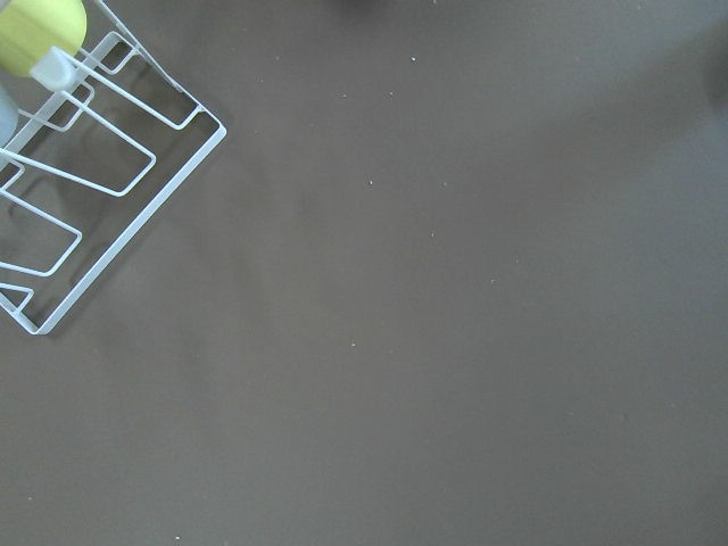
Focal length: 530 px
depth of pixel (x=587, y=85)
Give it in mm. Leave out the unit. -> 434
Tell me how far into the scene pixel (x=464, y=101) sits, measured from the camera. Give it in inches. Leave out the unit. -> 17.2
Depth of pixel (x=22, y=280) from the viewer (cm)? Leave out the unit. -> 44.0
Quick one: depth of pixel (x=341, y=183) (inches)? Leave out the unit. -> 17.2
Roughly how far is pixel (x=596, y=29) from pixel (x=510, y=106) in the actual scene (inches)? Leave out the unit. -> 3.9
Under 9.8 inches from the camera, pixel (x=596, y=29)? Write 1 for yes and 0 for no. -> 0
